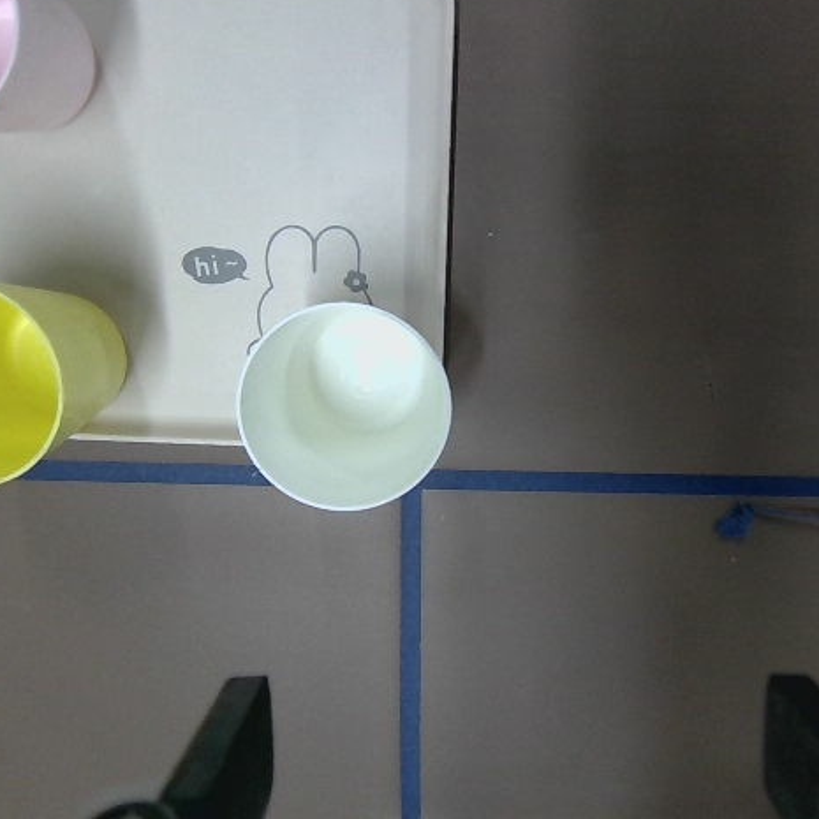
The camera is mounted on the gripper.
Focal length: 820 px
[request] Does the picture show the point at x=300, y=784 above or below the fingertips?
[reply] below
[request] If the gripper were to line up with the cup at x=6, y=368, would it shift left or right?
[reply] left
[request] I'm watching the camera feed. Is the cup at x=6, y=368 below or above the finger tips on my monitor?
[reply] above
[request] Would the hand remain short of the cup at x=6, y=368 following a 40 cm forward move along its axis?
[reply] no
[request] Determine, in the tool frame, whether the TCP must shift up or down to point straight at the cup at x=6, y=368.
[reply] up
